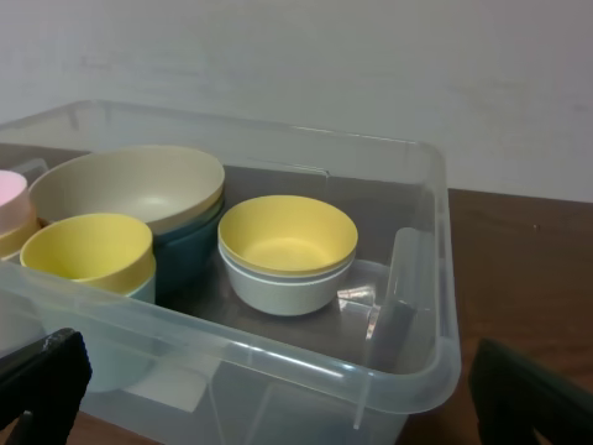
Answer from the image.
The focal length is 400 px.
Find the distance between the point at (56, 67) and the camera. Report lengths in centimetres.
about 59.1 centimetres

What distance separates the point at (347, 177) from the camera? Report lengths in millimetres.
about 388 millimetres

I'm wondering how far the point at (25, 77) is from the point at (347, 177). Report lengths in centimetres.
about 56.1 centimetres

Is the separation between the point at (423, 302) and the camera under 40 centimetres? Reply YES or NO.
YES

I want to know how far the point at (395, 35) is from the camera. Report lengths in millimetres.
about 495 millimetres

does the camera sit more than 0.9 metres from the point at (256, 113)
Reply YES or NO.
NO

